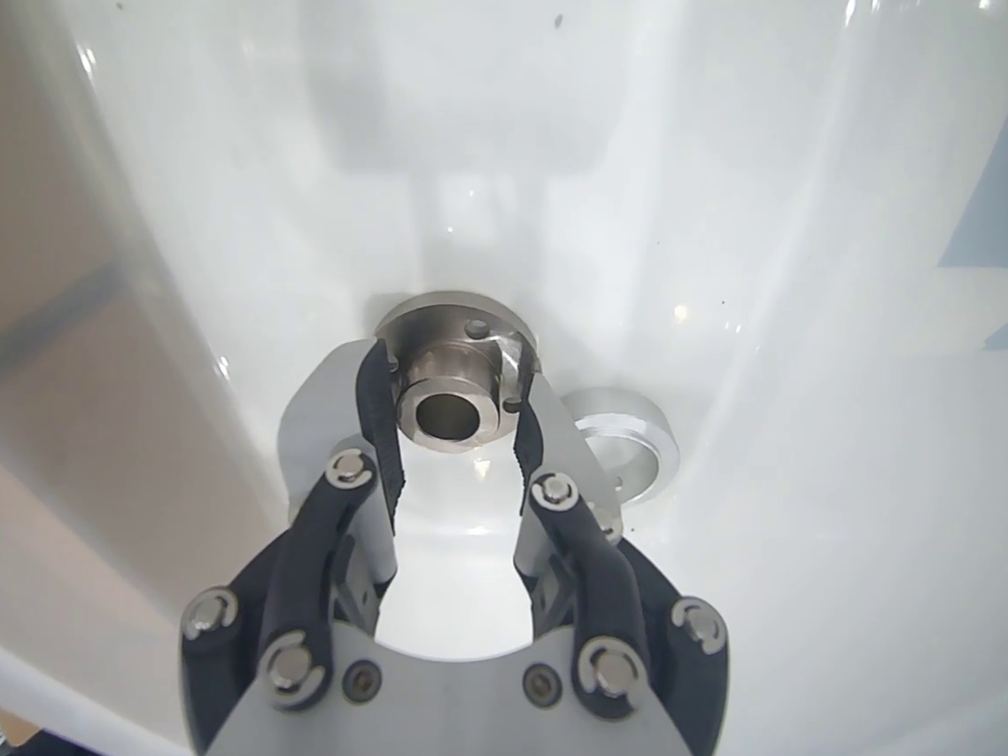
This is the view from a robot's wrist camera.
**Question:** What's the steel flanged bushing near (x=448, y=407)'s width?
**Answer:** approx. 0.041 m

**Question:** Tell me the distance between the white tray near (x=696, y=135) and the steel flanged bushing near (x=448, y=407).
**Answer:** approx. 0.090 m

